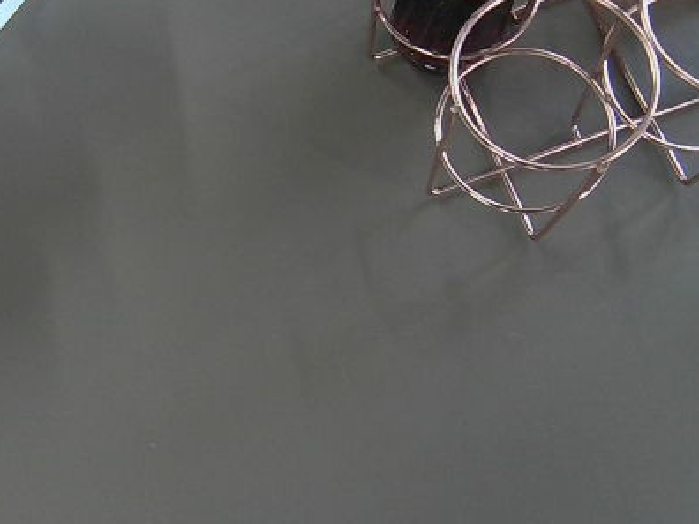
**How far apart are point (9, 297) and point (59, 445) in real space, point to point?
[1] 9.0 centimetres
[2] 5.2 centimetres**
[1]

**From this vantage point, how far off is point (59, 445)?
[1] 14.2 centimetres
[2] 20.6 centimetres
[3] 43.4 centimetres
[4] 29.9 centimetres**
[3]

**How far would I have to move to get from point (519, 424) to point (371, 297) in a straight line?
[1] 3.4 centimetres
[2] 17.7 centimetres
[3] 10.2 centimetres
[4] 5.9 centimetres**
[3]

**How far does the camera sit from point (371, 297)?
[1] 31.4 centimetres
[2] 45.6 centimetres
[3] 14.9 centimetres
[4] 21.6 centimetres**
[2]

**How far apart are point (608, 173) and point (585, 434) in real space, point to point?
[1] 22.5 centimetres
[2] 14.5 centimetres
[3] 9.3 centimetres**
[2]

**How far is point (608, 173) from me, looking through this camera?
[1] 47.4 centimetres
[2] 29.9 centimetres
[3] 18.9 centimetres
[4] 11.9 centimetres**
[1]

